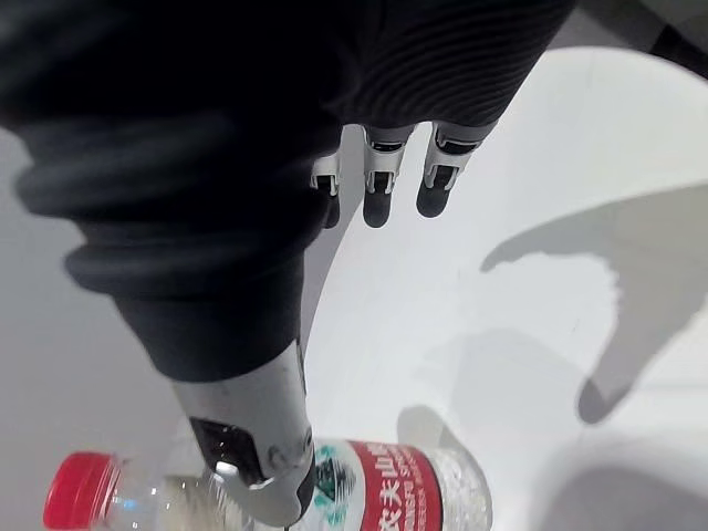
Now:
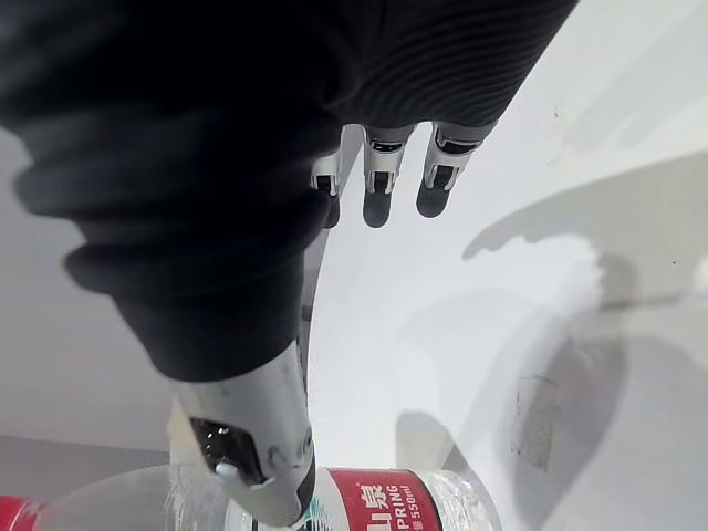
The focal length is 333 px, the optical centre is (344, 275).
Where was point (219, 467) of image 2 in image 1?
on the gripper
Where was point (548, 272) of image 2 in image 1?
[456, 402]
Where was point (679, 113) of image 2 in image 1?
[511, 300]
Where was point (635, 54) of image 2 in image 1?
[487, 251]
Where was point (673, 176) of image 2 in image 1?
[511, 343]
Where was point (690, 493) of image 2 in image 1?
out of view
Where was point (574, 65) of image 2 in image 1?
[458, 247]
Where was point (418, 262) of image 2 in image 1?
[377, 379]
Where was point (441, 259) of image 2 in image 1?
[392, 379]
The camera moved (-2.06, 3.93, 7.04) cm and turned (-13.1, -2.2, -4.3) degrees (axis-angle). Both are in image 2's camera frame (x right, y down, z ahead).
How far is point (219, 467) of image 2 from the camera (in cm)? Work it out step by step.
Same point in image 1: it moves with the camera, so can't triangulate
Estimated depth ≈ 6.3 cm
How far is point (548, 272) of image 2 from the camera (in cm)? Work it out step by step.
Same point in image 1: (456, 402)
Lens distortion: small
Corrected for the turn = (456, 402) rotated by (13.1, 2.2, 4.3) degrees = (457, 330)
Shift in x = 457 − 548 = -91 px
Pixels from centre = 457 − 344 = 113 px
Depth = (focal length × move right − pixels from centre × move ahead) ÷ shift = (333 × (-2.06) − 113 × 7.04) ÷ (-91) = (-685.98 − 795.52) ÷ (-91) = -1481.5 ÷ (-91) = 16.3 cm
